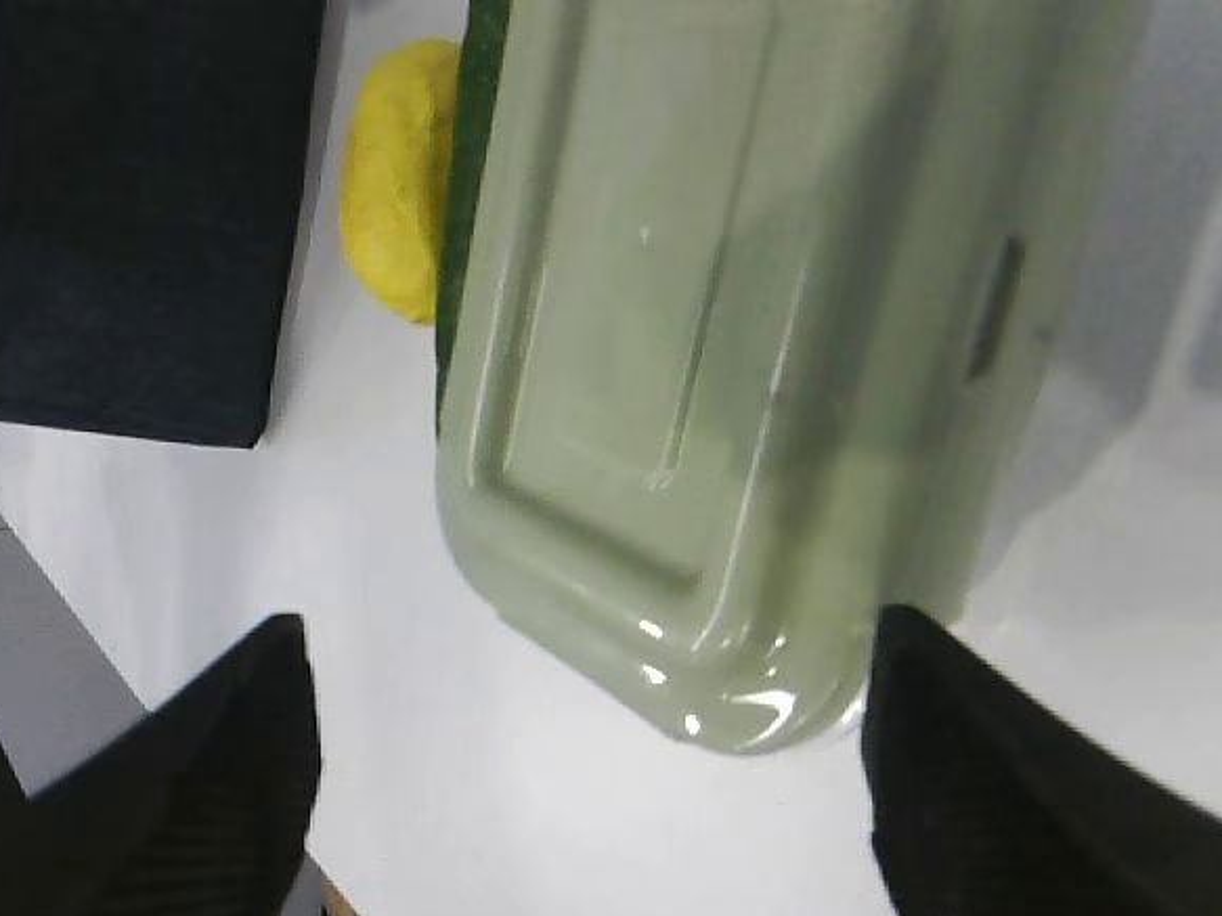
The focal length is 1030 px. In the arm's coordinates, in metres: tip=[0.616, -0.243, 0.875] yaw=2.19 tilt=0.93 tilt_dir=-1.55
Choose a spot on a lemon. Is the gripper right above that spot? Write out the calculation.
Lemon: pixel (401, 147)
Spot straight below the gripper: (755, 652)
Gap right in the picture ≈ -0.118 m
Gap up in the picture ≈ 0.106 m
Picture right, in the arm's axes = (cos(yaw), sin(yaw)) = (cos(2.19), sin(2.19)) = (-0.580, 0.814)
Picture up, in the arm's axes = (-sin(yaw), cos(yaw)) = (-0.814, -0.580)
Move = gap right · picture right + gap up · picture up = -0.118 · (-0.580, 0.814) + 0.106 · (-0.814, -0.580) = (-0.018, -0.158) m
Goal = tip + move = (0.616, -0.243) + (-0.018, -0.158) = (0.598, -0.401) m
Length of the move = √((-0.018)² + (-0.158)²) = 0.159 m
Lined up (within 0.02 m)? 0.159 ≥ 0.02, so no
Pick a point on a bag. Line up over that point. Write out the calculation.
Bag: pixel (112, 145)
Spot straight below the gripper: (755, 652)
Gap right in the picture ≈ -0.232 m
Gap up in the picture ≈ 0.130 m
Picture right, in the arm's axes = (cos(yaw), sin(yaw)) = (cos(2.19), sin(2.19)) = (-0.580, 0.814)
Picture up, in the arm's axes = (-sin(yaw), cos(yaw)) = (-0.814, -0.580)
Move = gap right · picture right + gap up · picture up = -0.232 · (-0.580, 0.814) + 0.130 · (-0.814, -0.580) = (0.029, -0.264) m
Goal = tip + move = (0.616, -0.243) + (0.029, -0.264) = (0.645, -0.507) m
Length of the move = √(0.029² + (-0.264)²) = 0.266 m
Lined up already (within 0.02 m)? 0.266 ≥ 0.02, so no
